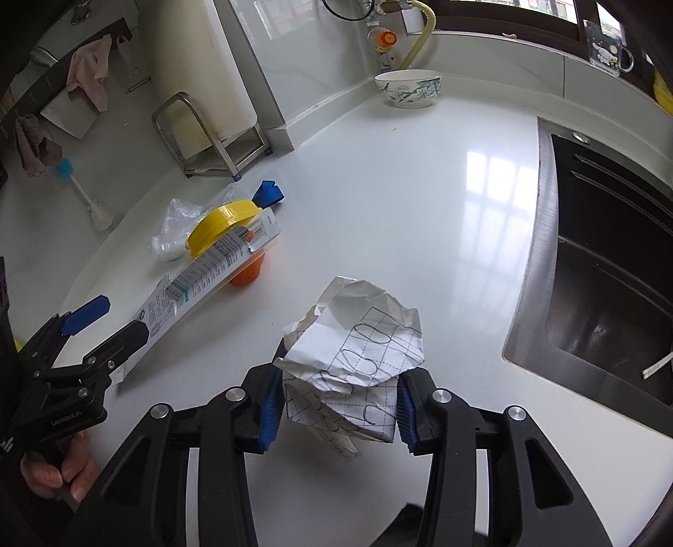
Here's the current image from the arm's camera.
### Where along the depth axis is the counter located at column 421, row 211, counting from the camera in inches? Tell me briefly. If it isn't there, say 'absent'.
Roughly 8.0 in from the viewpoint.

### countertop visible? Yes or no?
yes

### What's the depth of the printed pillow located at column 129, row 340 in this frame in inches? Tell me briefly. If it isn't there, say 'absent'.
absent

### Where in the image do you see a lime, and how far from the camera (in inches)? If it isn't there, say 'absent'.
absent

